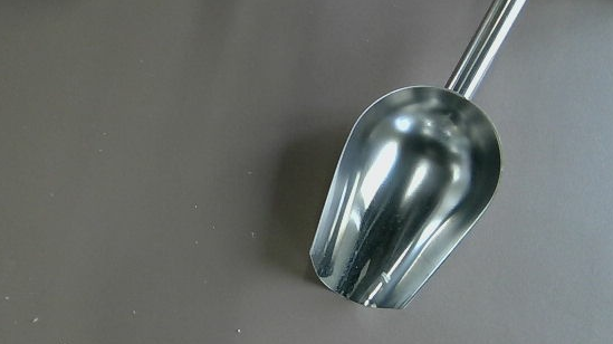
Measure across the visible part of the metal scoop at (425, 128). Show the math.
Physical size ≈ 8.5 cm
Endpoints: (370, 106), (499, 158)
Size in pixels = √((499 − 370)² + (158 − 106)²) = 139 px
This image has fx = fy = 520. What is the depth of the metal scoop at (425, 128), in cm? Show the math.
Depth = focal length × physical size / size in pixels = 520 × 8.5 / 139 = 31.8 cm
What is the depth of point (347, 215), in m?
0.334
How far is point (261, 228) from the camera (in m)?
0.351
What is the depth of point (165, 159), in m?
0.359
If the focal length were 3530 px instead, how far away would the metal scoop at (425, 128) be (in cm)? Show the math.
Depth = focal length × physical size / size in pixels = 3530 × 8.5 / 139 = 215.9 cm
